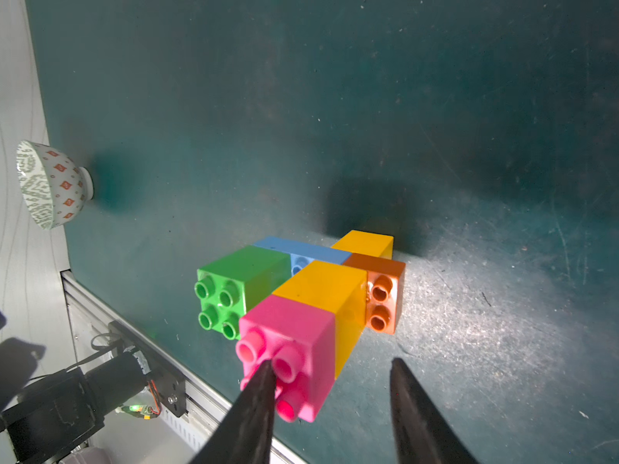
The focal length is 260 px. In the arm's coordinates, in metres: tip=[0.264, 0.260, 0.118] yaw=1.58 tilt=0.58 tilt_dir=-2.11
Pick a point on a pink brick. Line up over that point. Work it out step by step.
Pink brick: at (290, 333)
Spot straight below the gripper: (327, 376)
Offset right in the image ≈ -0.010 m
Offset up in the image ≈ 0.017 m
Image right, in the arm's axes = (cos(yaw), sin(yaw)) = (cos(1.58), sin(1.58)) = (-0.009, 1.000)
Image up, in the arm's axes = (-sin(yaw), cos(yaw)) = (-1.000, -0.009)
Move = offset right × image right + offset up × image up = -0.010 × (-0.009, 1.000) + 0.017 × (-1.000, -0.009) = (-0.017, -0.010) m
Target = tip + move = (0.264, 0.260) + (-0.017, -0.010) = (0.247, 0.250) m
Length of the move = √((-0.017)² + (-0.010)²) = 0.01972 m
Lined up to begin with (within 0.02 m)? 0.01972 < 0.02, so yes
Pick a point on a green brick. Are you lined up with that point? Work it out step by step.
Green brick: at (238, 273)
Spot straight below the gripper: (327, 376)
Offset right in the image ≈ -0.063 m
Offset up in the image ≈ 0.021 m
Image right, in the arm's axes = (cos(yaw), sin(yaw)) = (cos(1.58), sin(1.58)) = (-0.009, 1.000)
Image up, in the arm's axes = (-sin(yaw), cos(yaw)) = (-1.000, -0.009)
Move = offset right × image right + offset up × image up = -0.063 × (-0.009, 1.000) + 0.021 × (-1.000, -0.009) = (-0.020, -0.063) m
Target = tip + move = (0.264, 0.260) + (-0.020, -0.063) = (0.244, 0.197) m
Length of the move = √((-0.020)² + (-0.063)²) = 0.066 m
Lined up (within 0.02 m)? 0.066 ≥ 0.02, so no
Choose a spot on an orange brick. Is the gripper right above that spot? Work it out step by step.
Orange brick: at (380, 289)
Spot straight below the gripper: (327, 376)
Offset right in the image ≈ 0.005 m
Offset up in the image ≈ 0.016 m
Image right, in the arm's axes = (cos(yaw), sin(yaw)) = (cos(1.58), sin(1.58)) = (-0.009, 1.000)
Image up, in the arm's axes = (-sin(yaw), cos(yaw)) = (-1.000, -0.009)
Move = offset right × image right + offset up × image up = 0.005 × (-0.009, 1.000) + 0.016 × (-1.000, -0.009) = (-0.016, 0.005) m
Target = tip + move = (0.264, 0.260) + (-0.016, 0.005) = (0.248, 0.265) m
Length of the move = √((-0.016)² + 0.005²) = 0.017 m
Lined up (within 0.02 m)? 0.017 < 0.02, so yes
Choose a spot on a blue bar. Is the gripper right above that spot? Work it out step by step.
Blue bar: at (302, 250)
Spot straight below the gripper: (327, 376)
Offset right in the image ≈ -0.048 m
Offset up in the image ≈ 0.025 m
Image right, in the arm's axes = (cos(yaw), sin(yaw)) = (cos(1.58), sin(1.58)) = (-0.009, 1.000)
Image up, in the arm's axes = (-sin(yaw), cos(yaw)) = (-1.000, -0.009)
Move = offset right × image right + offset up × image up = -0.048 × (-0.009, 1.000) + 0.025 × (-1.000, -0.009) = (-0.025, -0.048) m
Target = tip + move = (0.264, 0.260) + (-0.025, -0.048) = (0.239, 0.212) m
Length of the move = √((-0.025)² + (-0.048)²) = 0.054 m
Lined up (within 0.02 m)? 0.054 ≥ 0.02, so no
